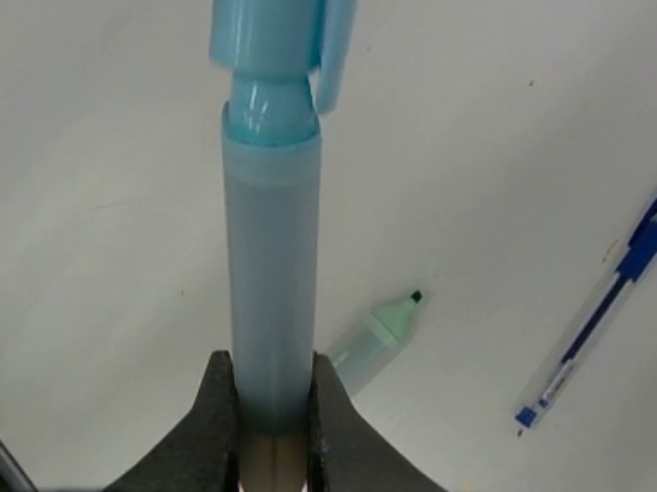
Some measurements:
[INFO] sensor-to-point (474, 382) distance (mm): 326
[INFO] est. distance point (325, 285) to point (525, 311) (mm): 105
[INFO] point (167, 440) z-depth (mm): 94
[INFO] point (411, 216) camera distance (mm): 362
